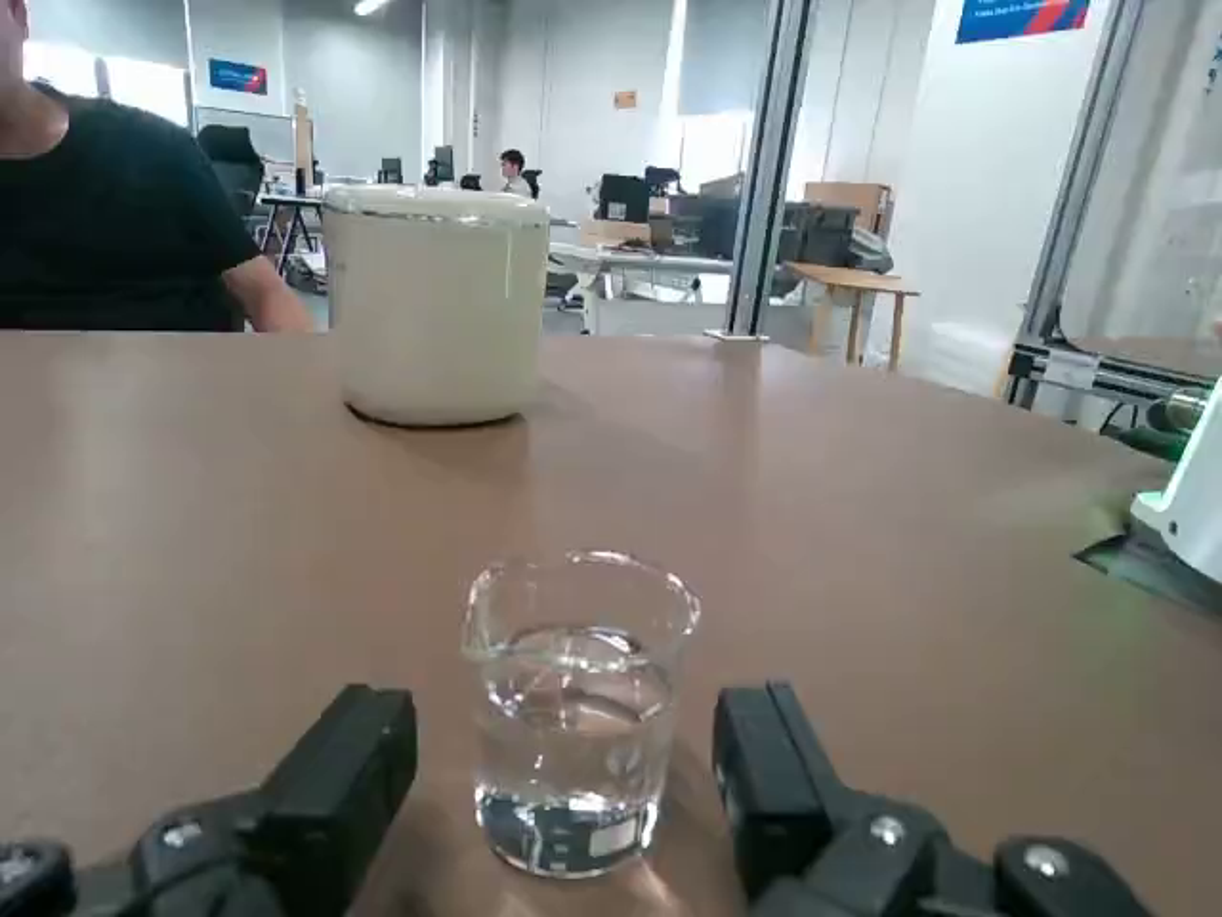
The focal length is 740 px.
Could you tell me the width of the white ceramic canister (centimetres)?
12 centimetres
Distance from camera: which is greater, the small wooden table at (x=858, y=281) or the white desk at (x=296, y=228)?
the white desk
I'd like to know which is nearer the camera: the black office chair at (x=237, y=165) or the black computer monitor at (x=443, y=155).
the black office chair
